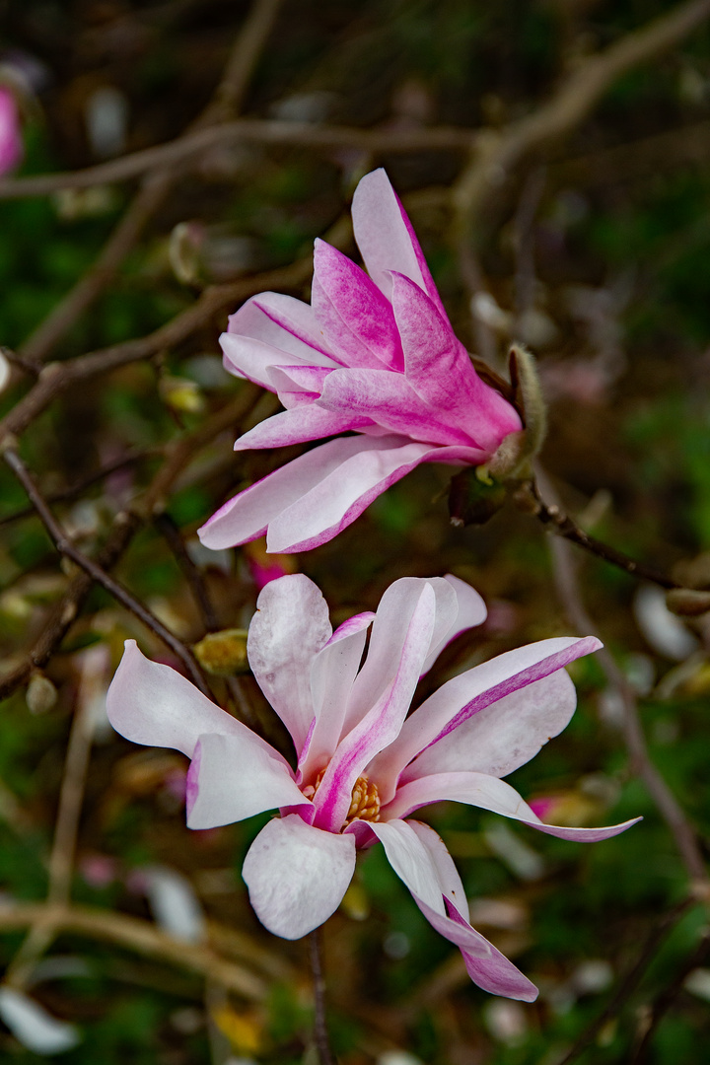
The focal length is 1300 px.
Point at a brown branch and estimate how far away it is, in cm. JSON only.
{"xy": [584, 537], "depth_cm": 31.3}
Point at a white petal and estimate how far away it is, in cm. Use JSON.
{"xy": [289, 648], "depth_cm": 27.7}
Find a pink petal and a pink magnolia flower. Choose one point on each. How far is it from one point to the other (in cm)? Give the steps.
Pink petal: at (321, 491), depth ≈ 27.2 cm
Pink magnolia flower: at (363, 748), depth ≈ 26.9 cm
Difference in the image plane ≈ 5.4 cm
Depth difference = 27.2 − 26.9 = 0.3 cm
Straight-line distance = √(difference in the image plane² + depth difference²) = √(5.4² + 0.3²) = 5.4 cm
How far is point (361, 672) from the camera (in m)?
0.280
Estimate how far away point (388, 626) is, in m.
0.275
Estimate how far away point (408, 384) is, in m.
0.280
